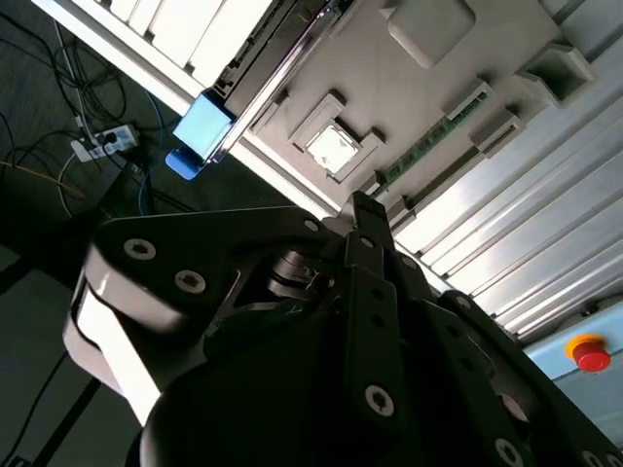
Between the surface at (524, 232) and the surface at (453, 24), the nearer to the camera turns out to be the surface at (453, 24).
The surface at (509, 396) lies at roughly 3.9 inches from the camera.
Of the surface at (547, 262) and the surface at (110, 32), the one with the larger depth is the surface at (547, 262).
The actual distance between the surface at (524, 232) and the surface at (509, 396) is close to 12.5 inches.
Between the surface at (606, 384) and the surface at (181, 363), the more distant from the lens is the surface at (606, 384).
